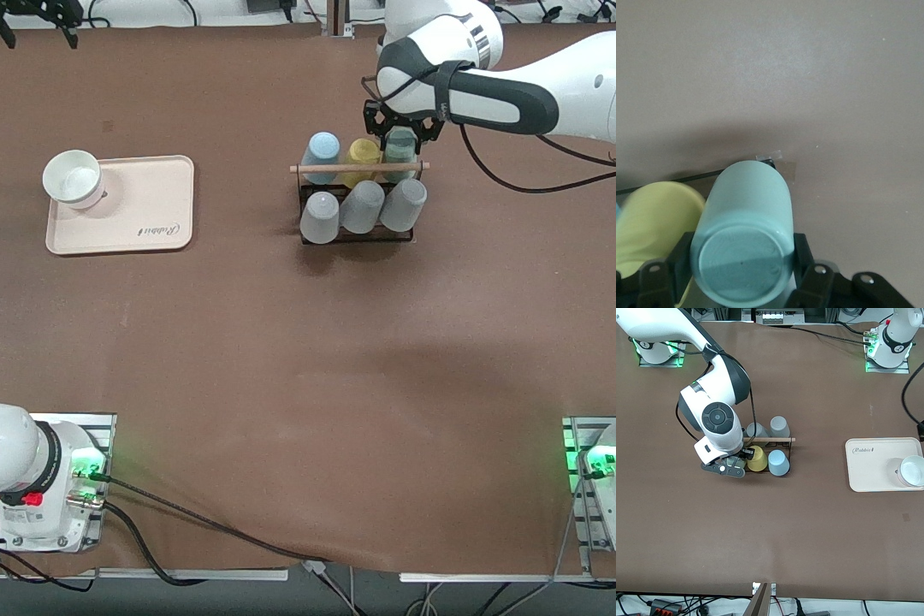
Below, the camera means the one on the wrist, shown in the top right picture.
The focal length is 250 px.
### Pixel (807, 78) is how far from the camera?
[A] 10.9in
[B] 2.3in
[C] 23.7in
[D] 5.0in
A

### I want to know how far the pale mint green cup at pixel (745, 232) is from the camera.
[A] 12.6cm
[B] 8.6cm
A

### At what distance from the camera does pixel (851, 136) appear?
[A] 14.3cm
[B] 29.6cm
B

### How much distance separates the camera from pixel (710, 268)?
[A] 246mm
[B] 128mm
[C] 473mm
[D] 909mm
B

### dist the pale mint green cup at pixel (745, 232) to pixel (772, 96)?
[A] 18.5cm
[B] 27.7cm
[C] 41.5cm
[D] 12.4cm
A

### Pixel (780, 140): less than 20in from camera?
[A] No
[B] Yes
B

